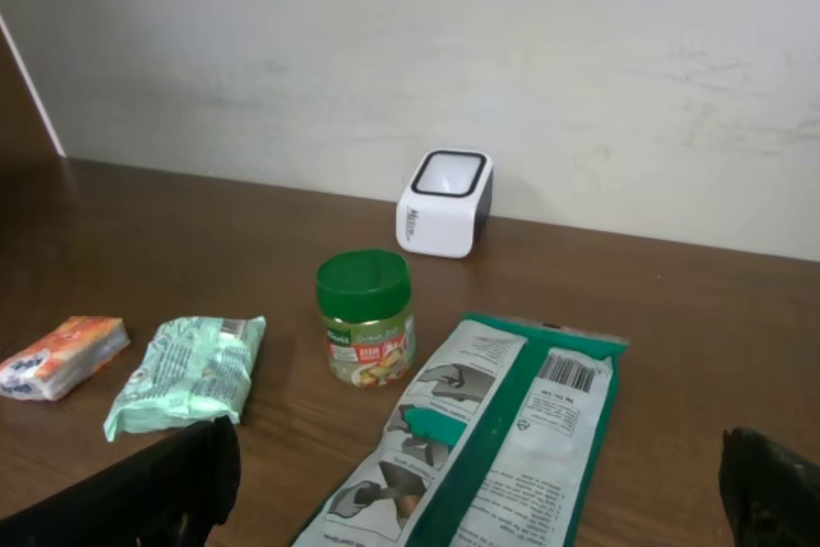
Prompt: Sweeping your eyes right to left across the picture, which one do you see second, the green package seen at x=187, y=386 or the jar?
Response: the green package

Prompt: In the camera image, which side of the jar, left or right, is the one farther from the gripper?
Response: left

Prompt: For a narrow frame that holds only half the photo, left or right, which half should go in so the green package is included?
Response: left

